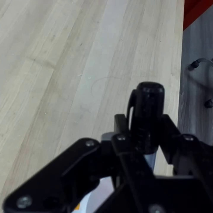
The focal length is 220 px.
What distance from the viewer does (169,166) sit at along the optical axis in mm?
352

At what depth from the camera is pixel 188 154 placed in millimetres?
110

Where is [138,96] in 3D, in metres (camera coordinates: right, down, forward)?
(0.022, -0.007, 0.150)

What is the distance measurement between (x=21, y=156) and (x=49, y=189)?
0.195 meters

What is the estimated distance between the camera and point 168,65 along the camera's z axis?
44.8 cm

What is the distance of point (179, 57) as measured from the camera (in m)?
0.477

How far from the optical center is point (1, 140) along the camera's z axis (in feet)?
0.851

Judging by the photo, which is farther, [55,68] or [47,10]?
[47,10]

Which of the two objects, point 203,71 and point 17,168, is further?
point 203,71

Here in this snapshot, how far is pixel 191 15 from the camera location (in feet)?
5.163

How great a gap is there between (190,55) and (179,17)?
5.393ft

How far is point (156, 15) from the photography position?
50.1 cm

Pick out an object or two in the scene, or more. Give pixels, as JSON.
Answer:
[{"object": "cup", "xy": [102, 189]}]

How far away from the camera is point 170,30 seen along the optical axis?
499 millimetres

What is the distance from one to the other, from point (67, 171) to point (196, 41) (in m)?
2.378

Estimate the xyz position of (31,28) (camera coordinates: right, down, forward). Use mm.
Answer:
(-118, -123, 340)

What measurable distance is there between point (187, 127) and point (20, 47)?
154.8 centimetres

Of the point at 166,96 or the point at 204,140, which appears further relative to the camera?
the point at 204,140
